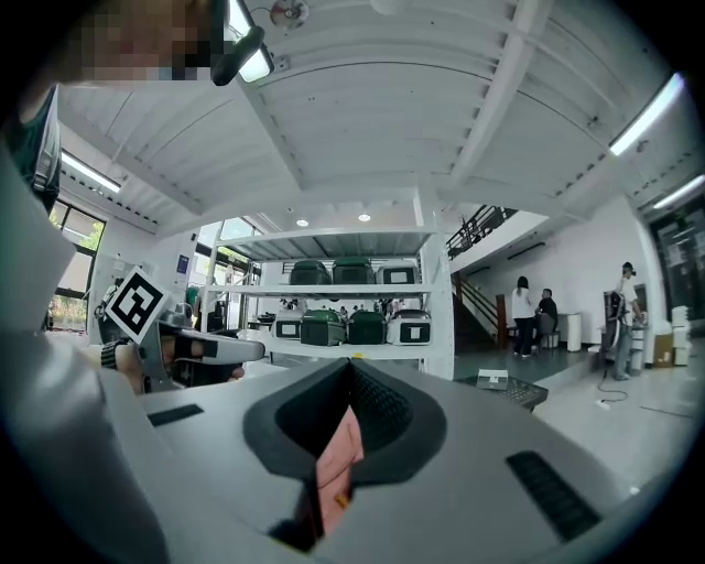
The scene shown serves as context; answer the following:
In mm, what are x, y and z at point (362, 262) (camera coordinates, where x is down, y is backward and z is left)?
(-120, -1215, -69)

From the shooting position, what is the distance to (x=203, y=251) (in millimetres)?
4060

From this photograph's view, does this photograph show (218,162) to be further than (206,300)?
Yes

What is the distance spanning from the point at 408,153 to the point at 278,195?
67.03 inches

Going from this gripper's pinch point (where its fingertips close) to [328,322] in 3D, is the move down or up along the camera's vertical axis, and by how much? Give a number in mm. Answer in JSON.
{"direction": "down", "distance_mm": 256}

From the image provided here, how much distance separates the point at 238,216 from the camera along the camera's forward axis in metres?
2.15

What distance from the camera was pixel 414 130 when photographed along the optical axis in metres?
1.23

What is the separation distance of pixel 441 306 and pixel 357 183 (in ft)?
5.47

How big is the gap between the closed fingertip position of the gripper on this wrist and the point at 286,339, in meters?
1.35

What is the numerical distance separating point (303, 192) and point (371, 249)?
1216mm

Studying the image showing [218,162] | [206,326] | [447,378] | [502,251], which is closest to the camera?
[447,378]

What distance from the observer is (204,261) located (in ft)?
13.61

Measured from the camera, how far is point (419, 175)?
1727mm

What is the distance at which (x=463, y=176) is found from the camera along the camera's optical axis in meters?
1.52

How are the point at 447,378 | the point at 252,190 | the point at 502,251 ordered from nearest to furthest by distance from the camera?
1. the point at 447,378
2. the point at 252,190
3. the point at 502,251

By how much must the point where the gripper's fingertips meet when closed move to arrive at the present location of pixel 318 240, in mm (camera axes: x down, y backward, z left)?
(-381, -1280, 291)

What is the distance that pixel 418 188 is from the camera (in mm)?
1690

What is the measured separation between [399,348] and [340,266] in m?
0.71

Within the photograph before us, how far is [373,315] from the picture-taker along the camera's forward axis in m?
1.25

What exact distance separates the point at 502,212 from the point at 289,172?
458.5cm

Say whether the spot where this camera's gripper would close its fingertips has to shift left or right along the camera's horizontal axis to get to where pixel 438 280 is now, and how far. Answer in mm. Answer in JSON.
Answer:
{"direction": "right", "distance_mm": 655}

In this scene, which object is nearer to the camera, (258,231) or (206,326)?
(206,326)

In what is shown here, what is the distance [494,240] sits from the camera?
3.22 m

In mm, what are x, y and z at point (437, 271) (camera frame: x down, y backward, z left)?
(-55, -1168, -633)

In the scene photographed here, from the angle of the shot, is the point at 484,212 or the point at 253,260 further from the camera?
the point at 484,212

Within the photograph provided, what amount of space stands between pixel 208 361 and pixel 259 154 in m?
2.19

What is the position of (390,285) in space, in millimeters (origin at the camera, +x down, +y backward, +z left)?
(45, -1052, -237)
